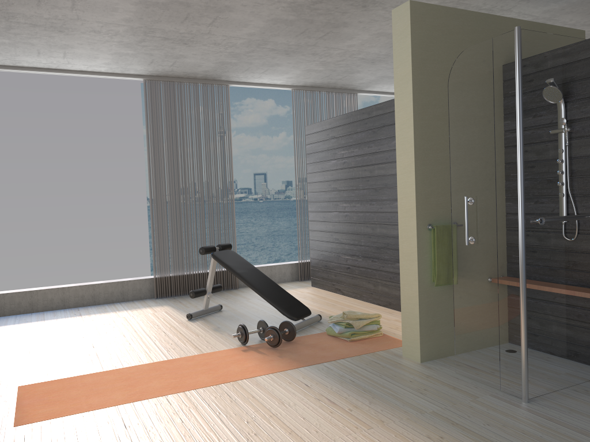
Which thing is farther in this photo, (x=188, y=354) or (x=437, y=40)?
(x=188, y=354)

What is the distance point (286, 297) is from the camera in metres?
4.88

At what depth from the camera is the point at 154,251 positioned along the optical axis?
6387mm

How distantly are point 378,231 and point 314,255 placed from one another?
149 cm

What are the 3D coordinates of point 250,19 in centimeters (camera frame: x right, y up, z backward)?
(-38, 176, -444)

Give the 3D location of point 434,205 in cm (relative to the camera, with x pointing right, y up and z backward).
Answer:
(99, 11, -362)

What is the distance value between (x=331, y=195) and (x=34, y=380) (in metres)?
3.81

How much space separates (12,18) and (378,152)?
3532 millimetres

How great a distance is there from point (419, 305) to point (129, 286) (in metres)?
4.01

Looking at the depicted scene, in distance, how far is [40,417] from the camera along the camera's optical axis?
2.92 m

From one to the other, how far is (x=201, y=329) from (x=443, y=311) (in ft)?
7.46

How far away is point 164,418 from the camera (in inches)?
112

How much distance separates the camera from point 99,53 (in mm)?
5274

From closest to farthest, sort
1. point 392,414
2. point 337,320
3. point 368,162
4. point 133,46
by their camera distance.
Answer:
point 392,414, point 337,320, point 133,46, point 368,162

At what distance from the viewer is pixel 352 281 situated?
5.94 meters

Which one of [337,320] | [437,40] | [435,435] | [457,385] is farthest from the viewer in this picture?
[337,320]

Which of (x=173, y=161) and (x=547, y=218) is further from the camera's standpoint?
(x=173, y=161)

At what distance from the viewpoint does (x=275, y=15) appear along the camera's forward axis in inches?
172

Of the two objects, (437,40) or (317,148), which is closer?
(437,40)

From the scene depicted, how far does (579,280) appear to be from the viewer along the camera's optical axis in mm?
3036

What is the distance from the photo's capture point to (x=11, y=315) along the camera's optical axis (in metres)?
5.76

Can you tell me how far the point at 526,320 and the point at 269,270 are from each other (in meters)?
4.64

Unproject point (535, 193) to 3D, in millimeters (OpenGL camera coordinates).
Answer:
(1340, 156, -2846)
